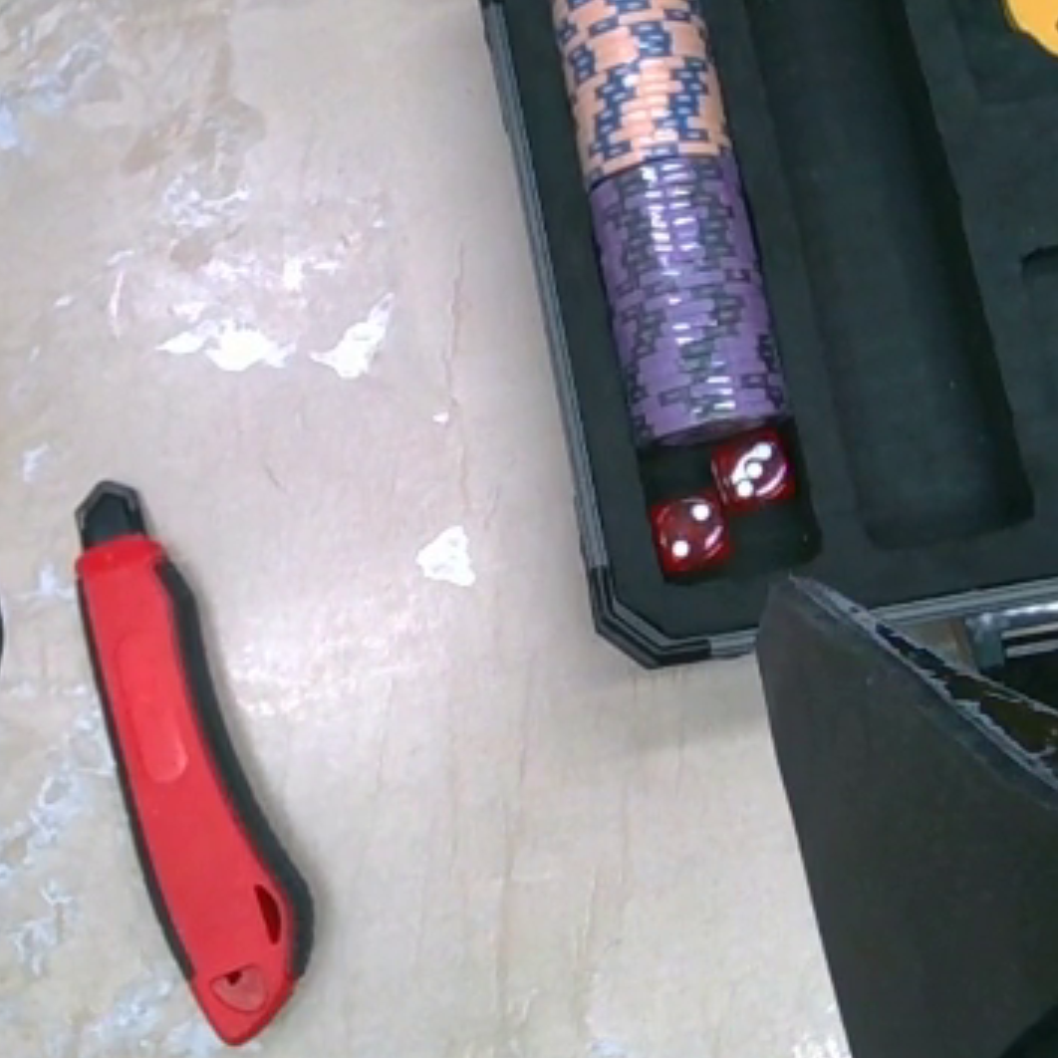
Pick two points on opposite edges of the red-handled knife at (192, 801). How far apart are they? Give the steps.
Actual size ≈ 15.3 cm
Edge pixels: (78, 511), (275, 1012)
Size in the image = √((275 - 78)² + (1012 - 511)²) = 538 px
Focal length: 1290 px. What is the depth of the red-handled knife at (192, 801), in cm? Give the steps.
Distance = focal length × actual size / size in the image = 1290 × 15.3 / 538 = 36.7 cm
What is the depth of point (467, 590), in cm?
37.7
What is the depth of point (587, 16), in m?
0.333
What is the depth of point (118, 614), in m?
0.373
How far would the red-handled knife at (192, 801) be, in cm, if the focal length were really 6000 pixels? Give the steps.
Distance = focal length × actual size / size in the image = 6000 × 15.3 / 538 = 170.6 cm
